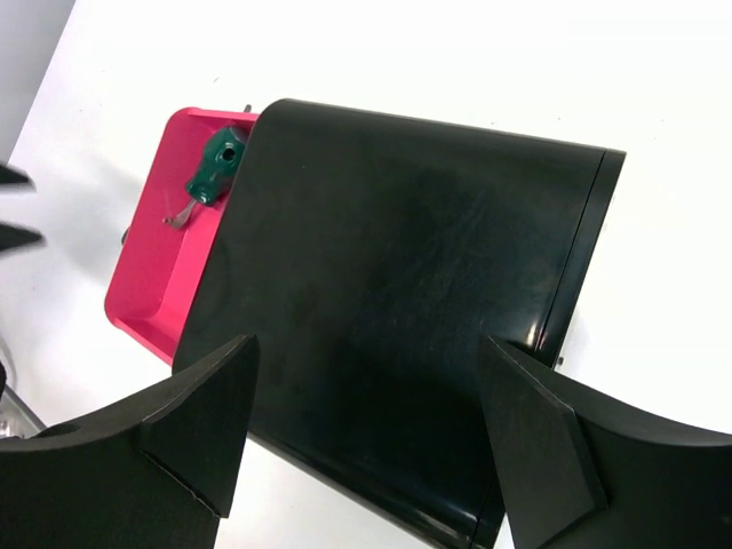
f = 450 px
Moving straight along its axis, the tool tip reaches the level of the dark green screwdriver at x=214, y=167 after 7.3 inches.
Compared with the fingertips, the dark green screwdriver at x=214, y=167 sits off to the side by 4.2 inches left.
